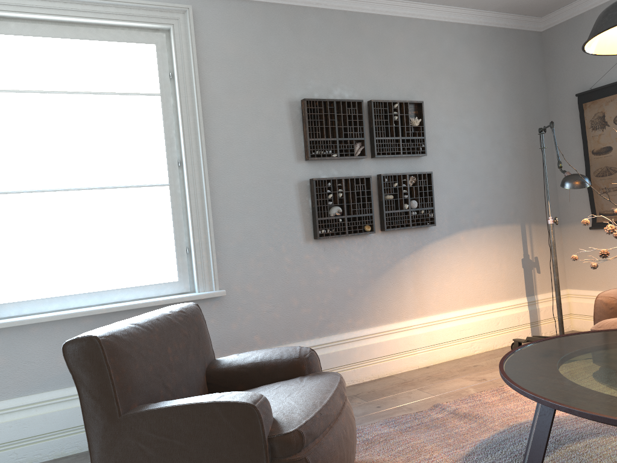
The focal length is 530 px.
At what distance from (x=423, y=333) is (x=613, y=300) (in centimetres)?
131

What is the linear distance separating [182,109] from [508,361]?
233 cm

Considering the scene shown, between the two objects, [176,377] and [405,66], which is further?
[405,66]

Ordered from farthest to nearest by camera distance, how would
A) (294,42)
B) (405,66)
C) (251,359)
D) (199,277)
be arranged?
1. (405,66)
2. (294,42)
3. (199,277)
4. (251,359)

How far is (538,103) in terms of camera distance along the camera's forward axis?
15.4ft

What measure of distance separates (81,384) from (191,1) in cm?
246

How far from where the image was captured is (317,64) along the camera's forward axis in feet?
12.3

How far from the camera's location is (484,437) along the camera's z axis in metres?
2.55

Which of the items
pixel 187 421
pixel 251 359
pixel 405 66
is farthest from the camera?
pixel 405 66

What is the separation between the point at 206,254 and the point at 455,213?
6.66 ft

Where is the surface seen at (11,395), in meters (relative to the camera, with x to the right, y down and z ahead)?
(-1.58, 0.89, 2.84)

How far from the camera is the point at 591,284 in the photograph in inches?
178

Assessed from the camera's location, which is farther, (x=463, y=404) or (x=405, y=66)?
(x=405, y=66)

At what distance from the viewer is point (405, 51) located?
4.09 meters

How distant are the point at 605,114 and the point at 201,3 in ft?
10.5

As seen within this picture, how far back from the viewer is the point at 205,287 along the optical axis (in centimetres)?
331

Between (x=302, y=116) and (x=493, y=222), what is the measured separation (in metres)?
1.87

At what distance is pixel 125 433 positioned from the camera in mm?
1886

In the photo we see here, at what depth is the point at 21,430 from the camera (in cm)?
282

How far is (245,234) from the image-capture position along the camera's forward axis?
3456mm

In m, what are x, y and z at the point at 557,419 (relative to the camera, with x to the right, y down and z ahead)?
(1.25, 0.96, 2.68)

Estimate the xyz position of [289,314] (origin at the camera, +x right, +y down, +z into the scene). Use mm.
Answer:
(-127, 576, 3563)

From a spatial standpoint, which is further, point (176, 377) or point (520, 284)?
point (520, 284)
